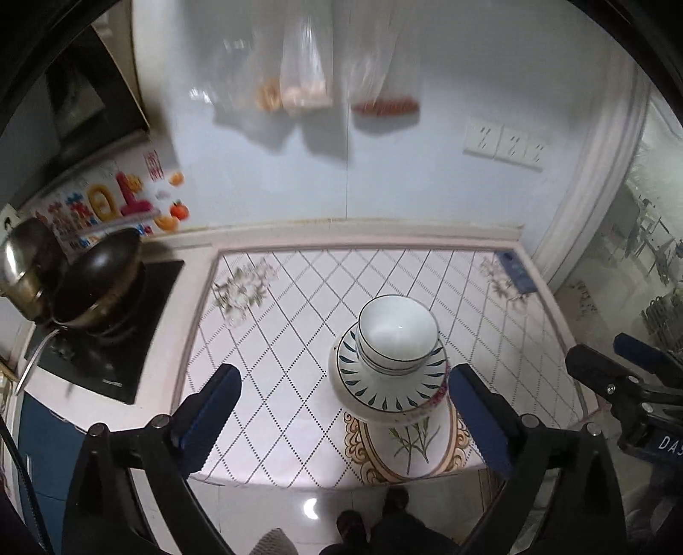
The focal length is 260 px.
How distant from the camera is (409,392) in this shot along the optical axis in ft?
1.233

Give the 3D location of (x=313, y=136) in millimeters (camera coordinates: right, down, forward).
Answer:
(-58, -308, 457)

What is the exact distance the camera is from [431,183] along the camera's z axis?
21.74 inches

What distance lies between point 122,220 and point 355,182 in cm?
67.2

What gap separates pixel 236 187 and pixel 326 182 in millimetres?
210

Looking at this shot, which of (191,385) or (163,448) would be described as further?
(191,385)

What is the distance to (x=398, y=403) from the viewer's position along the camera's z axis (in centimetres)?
36.0

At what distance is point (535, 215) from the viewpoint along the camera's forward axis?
0.600 m

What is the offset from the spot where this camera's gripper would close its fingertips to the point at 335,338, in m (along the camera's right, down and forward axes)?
(-0.012, 0.052, 0.336)

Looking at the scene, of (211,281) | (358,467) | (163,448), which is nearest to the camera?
(163,448)

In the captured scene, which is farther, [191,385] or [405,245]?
[405,245]

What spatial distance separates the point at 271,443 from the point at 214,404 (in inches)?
12.69

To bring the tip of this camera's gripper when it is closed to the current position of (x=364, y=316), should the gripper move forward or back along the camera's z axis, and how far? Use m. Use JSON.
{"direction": "forward", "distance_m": 0.223}

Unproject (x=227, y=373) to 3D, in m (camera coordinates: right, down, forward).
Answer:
(-0.049, 0.036, 0.101)

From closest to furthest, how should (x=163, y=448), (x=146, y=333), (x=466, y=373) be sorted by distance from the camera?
(x=163, y=448), (x=466, y=373), (x=146, y=333)

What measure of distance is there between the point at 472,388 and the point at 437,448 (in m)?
0.333

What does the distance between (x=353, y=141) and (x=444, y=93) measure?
0.716ft

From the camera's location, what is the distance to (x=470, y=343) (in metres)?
0.454

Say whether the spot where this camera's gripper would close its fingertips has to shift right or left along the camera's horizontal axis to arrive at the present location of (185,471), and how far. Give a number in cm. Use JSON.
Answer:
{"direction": "left", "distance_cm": 5.1}

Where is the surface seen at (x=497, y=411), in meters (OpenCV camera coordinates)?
(0.055, 0.043, 0.074)

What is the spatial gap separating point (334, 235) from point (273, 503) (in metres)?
1.048

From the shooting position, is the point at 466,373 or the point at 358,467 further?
the point at 358,467

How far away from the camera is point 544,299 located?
0.523 metres

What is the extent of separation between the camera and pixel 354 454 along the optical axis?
333 mm

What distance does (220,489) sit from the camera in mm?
787

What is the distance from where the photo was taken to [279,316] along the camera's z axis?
1.630 feet

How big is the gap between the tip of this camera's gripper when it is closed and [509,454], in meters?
0.091
